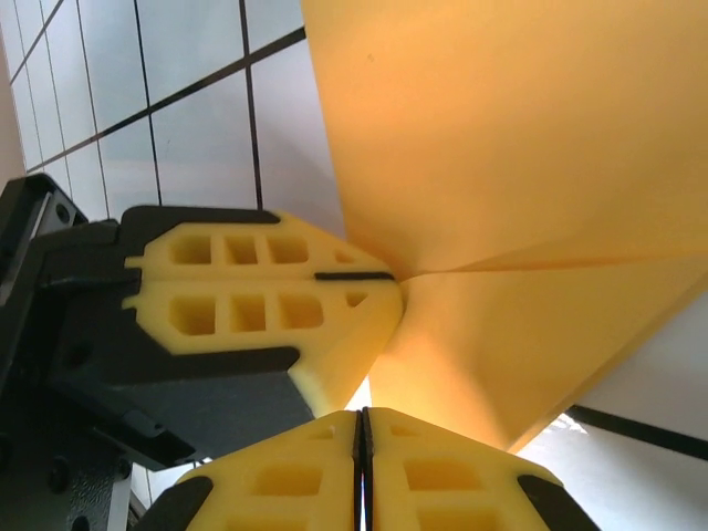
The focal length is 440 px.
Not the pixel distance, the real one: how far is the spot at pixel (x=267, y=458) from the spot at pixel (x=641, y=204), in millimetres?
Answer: About 79 mm.
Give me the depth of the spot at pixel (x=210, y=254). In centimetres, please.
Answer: 10.8 cm.
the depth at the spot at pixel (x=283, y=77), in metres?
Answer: That's 0.146 m.
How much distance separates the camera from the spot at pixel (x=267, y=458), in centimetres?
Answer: Estimated at 7.0 cm.
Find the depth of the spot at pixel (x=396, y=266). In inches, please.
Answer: 4.8 in, roughly.
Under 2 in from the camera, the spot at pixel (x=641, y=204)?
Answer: No
